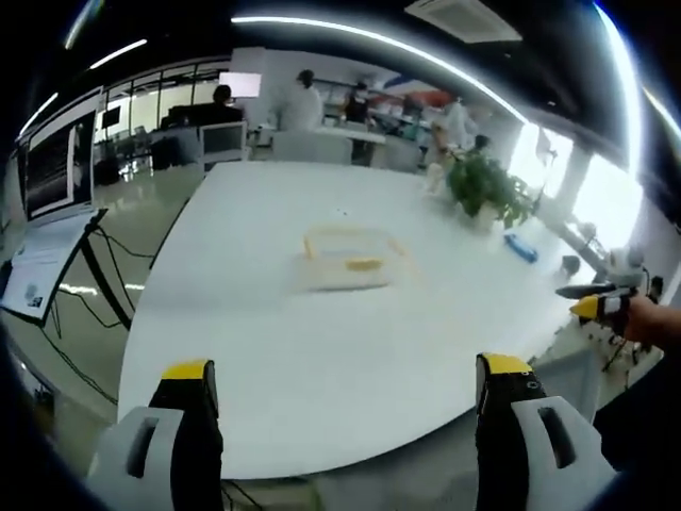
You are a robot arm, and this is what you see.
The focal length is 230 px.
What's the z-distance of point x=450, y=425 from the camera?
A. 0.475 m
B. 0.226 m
B
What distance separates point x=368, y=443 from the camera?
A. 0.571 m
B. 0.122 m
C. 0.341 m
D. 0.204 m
D
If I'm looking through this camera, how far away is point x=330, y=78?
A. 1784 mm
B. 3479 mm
B
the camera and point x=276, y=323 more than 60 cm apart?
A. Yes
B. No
B
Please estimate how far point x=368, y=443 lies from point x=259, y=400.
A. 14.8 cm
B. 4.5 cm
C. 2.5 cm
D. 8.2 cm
A
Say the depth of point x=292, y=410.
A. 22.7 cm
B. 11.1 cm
A
